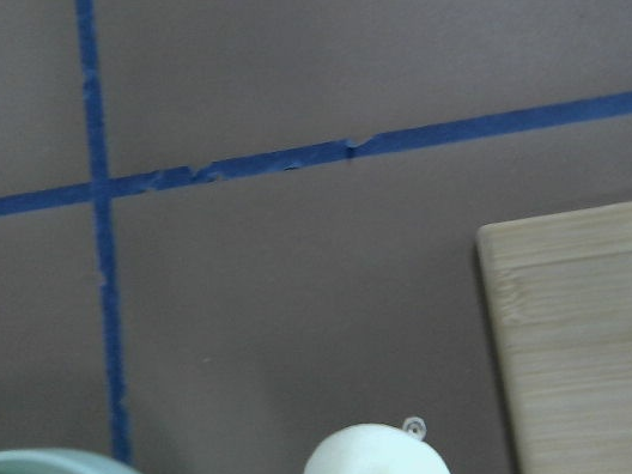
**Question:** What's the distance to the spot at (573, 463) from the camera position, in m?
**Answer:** Close to 0.211 m.

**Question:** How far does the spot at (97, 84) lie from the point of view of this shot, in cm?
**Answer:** The spot at (97, 84) sits about 29.1 cm away.

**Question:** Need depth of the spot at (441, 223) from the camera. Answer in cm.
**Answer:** That's 24.8 cm.

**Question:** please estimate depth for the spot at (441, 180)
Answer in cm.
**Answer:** About 25.0 cm from the camera.

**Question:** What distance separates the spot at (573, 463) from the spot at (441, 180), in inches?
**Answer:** ~5.0 in

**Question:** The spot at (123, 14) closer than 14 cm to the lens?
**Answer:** No

